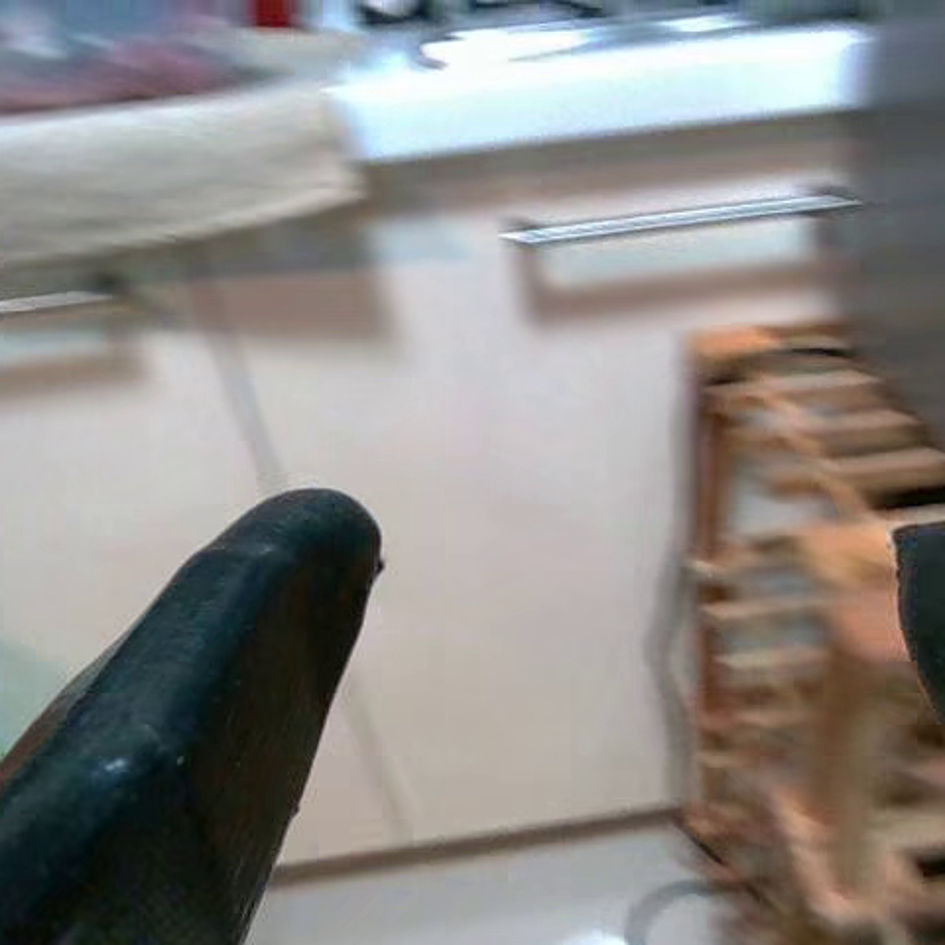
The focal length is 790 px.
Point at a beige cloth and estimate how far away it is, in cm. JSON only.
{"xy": [95, 182], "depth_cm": 41.3}
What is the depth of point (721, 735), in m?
0.713
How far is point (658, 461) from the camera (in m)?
0.578
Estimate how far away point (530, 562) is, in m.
0.620
